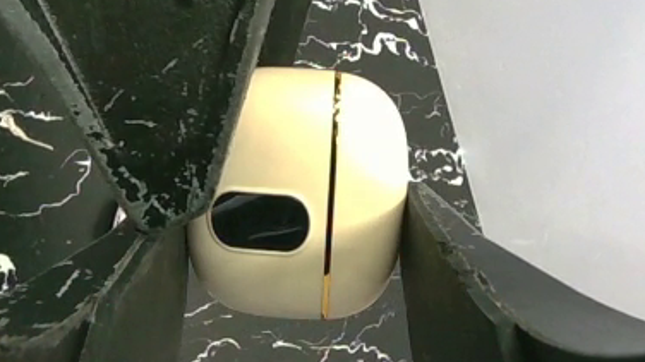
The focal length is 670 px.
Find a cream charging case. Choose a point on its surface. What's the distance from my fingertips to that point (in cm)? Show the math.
Where the fingertips would meet: pixel (295, 192), depth ≈ 14.9 cm
Cream charging case: pixel (294, 239), depth ≈ 12.6 cm
Forward = object depth - fingertip depth = 12.6 - 14.9 = -2.3 cm
Right of the fingertips ≈ 0.0 cm
Down from the fingertips ≈ 0.6 cm
Total distance = √(forward² + right² + down²) = √((-2.3)² + 0.0² + 0.6²) = 2.4 cm
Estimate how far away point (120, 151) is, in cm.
9.7
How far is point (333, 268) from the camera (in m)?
0.129
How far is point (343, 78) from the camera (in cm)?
13.2
